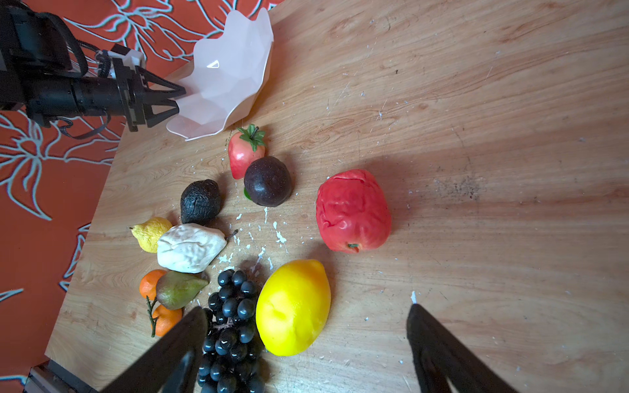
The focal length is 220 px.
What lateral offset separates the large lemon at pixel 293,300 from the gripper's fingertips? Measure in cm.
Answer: Should be 1.4 cm to the left.
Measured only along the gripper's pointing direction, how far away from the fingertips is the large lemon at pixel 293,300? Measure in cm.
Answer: 7.3 cm or so.
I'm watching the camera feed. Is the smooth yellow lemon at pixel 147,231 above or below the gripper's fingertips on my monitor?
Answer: The smooth yellow lemon at pixel 147,231 appears above the gripper's fingertips in the picture.
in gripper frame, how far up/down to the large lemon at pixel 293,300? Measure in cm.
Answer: The up/down offset of the large lemon at pixel 293,300 from the tool axis, in the gripper frame, is 8.2 cm down.
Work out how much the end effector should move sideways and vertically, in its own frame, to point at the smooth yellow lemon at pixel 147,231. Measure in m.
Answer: It's 0.276 m to the left and 0.137 m down in the gripper's frame.
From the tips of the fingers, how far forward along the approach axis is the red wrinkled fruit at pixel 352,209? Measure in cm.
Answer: 9.7 cm.
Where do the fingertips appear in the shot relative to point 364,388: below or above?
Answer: In the shot, the fingertips are above point 364,388.
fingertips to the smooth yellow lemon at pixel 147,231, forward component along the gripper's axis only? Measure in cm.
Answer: Roughly 24.3 cm ahead of the tips.
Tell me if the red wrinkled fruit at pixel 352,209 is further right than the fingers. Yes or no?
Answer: Yes.
